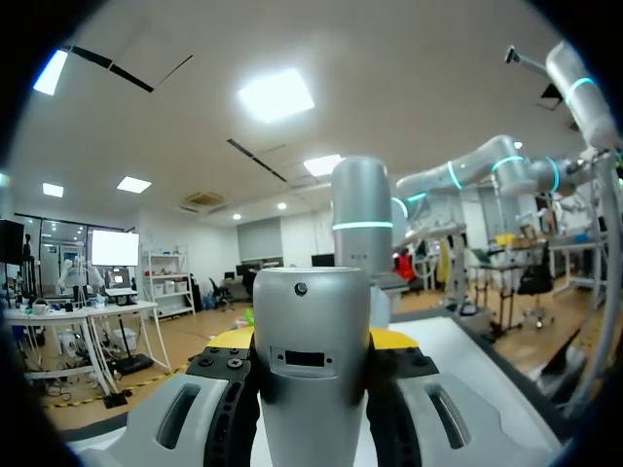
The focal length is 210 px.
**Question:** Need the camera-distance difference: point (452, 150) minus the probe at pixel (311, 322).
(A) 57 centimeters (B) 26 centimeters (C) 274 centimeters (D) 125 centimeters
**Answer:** (C) 274 centimeters

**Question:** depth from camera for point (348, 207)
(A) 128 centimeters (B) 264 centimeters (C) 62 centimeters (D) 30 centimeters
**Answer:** (D) 30 centimeters

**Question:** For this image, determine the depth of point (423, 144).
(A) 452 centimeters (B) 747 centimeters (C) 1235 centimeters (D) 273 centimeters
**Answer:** (D) 273 centimeters

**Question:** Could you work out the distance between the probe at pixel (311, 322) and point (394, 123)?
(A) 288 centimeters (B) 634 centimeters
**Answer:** (A) 288 centimeters

